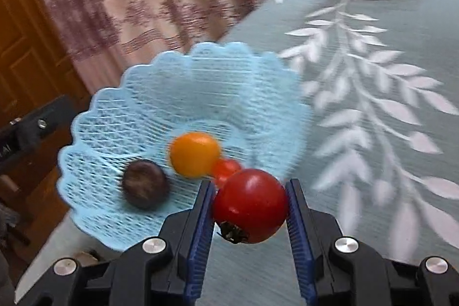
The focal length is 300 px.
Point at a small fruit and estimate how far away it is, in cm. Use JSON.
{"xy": [194, 152], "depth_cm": 22.7}
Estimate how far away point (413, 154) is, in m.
0.207
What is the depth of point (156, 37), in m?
1.195
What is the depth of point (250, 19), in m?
0.423
